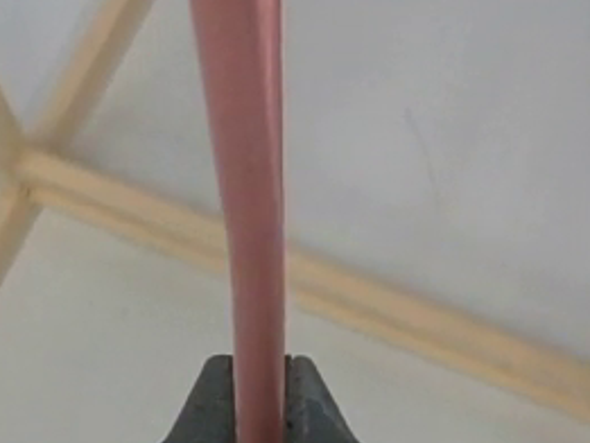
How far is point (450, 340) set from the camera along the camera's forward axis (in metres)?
0.447

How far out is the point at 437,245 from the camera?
0.480m

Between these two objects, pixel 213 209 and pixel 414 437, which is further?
pixel 213 209

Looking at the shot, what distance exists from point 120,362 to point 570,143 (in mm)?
249

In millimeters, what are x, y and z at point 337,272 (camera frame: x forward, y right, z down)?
(457, 20, 24)

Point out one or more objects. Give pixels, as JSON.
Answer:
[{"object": "hanger", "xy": [220, 57]}]

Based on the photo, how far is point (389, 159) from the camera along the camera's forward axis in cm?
49.7

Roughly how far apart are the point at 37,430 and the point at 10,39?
0.688 ft

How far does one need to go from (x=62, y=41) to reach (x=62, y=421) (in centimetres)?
20.2

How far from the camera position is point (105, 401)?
1.483ft

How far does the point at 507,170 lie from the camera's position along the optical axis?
49.4cm

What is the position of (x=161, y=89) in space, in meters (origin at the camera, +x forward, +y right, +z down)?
(0.512, -0.070, -0.068)

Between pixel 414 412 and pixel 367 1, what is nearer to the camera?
pixel 414 412

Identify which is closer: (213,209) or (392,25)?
(213,209)

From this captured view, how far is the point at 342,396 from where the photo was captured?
45.4 centimetres

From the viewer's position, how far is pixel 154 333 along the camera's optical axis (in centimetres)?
46.4

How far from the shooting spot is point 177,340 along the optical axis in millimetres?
463

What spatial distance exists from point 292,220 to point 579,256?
0.141 meters
